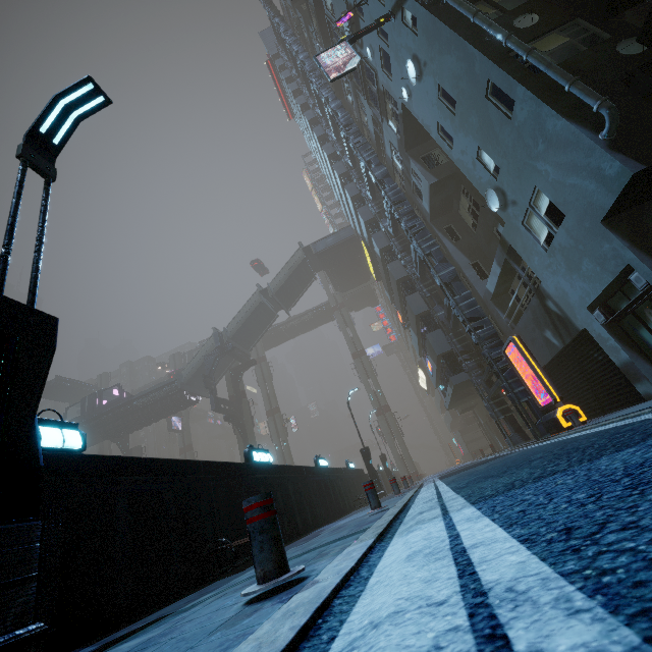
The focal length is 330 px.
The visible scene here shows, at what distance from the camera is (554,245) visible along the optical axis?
32.7 ft

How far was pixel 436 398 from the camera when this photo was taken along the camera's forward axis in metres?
48.5

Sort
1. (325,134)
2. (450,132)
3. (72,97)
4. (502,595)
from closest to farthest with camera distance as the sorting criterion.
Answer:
1. (502,595)
2. (72,97)
3. (450,132)
4. (325,134)

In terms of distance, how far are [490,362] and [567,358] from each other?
8.83 ft

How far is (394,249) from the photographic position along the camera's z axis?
74.5 feet

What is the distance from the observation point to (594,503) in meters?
1.38

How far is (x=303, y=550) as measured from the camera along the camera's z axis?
4.54 meters

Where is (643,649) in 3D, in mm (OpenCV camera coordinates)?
(489, 499, 502)

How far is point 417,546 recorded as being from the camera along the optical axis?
1896 mm

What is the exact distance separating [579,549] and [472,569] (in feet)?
1.17

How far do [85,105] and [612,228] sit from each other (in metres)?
11.1

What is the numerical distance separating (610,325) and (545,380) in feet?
8.12

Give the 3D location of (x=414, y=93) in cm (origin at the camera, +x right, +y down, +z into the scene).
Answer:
(393, -1039, 1455)

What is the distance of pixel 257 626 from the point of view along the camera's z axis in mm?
1507

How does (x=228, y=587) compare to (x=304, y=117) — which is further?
(x=304, y=117)

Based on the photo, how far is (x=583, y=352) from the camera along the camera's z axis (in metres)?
11.1

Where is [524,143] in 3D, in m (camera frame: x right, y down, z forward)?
(5.66, -5.22, 9.31)

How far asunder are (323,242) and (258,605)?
37.8 meters

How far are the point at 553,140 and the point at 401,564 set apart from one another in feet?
34.1

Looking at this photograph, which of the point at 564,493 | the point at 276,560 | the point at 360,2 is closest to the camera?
the point at 564,493

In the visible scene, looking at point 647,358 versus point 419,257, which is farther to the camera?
point 419,257

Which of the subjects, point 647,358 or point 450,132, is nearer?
point 647,358

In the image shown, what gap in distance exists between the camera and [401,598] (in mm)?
1134
